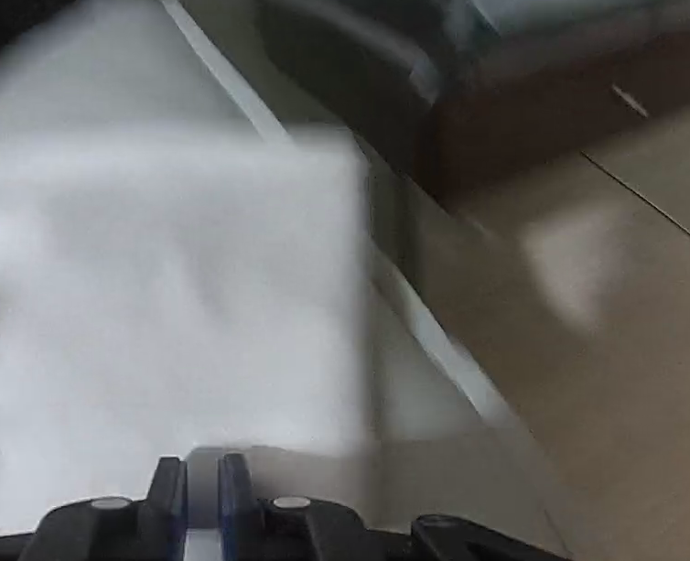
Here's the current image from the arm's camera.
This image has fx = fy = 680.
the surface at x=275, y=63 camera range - 0.60 meters
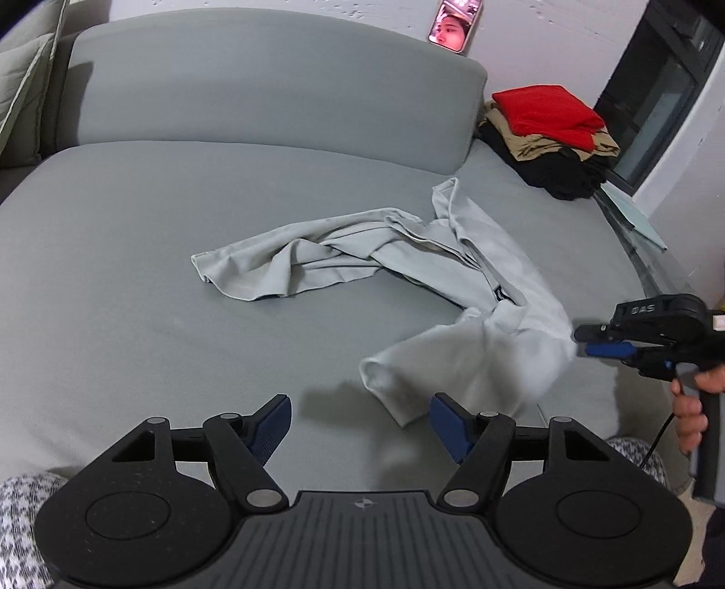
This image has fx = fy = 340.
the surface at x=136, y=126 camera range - 0.44 meters
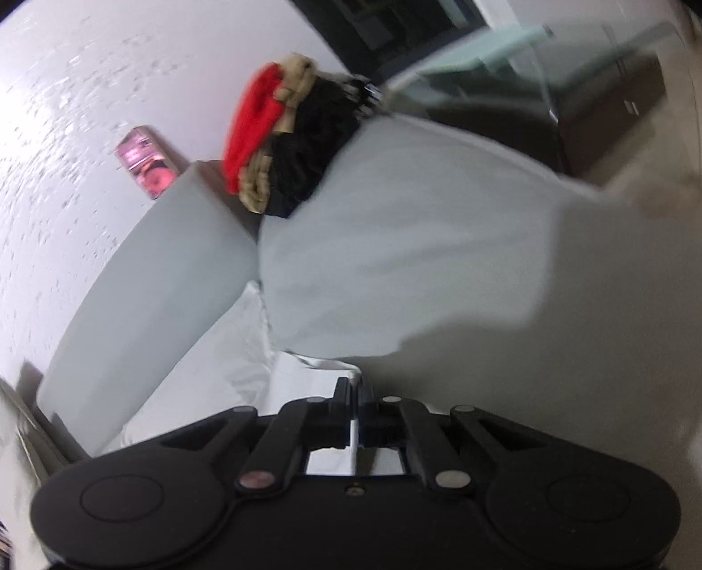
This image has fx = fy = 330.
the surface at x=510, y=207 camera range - 0.19 meters
